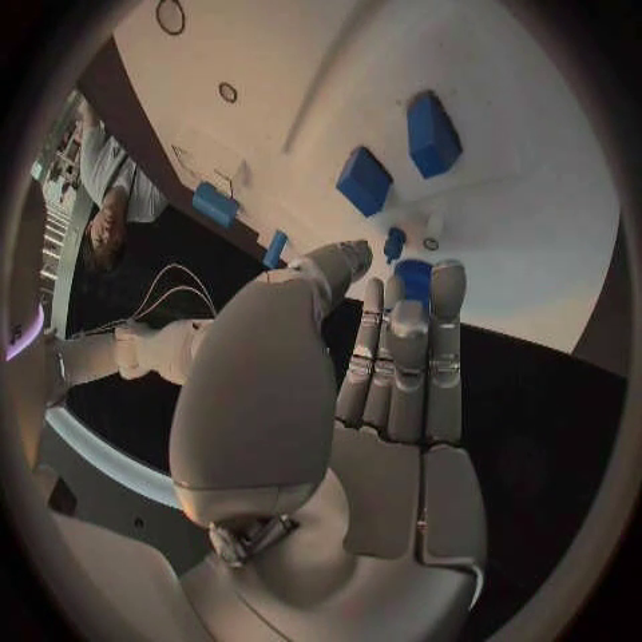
Operator: What depth would a depth sensor at the camera report for pixel [471, 238]?
Robot: 7.6 cm
Operator: What depth would a depth sensor at the camera report for pixel [244, 163]?
Robot: 11.8 cm
Operator: What depth would a depth sensor at the camera report for pixel [313, 155]?
Robot: 8.5 cm
Operator: What depth would a depth sensor at the camera report for pixel [432, 256]?
Robot: 11.2 cm
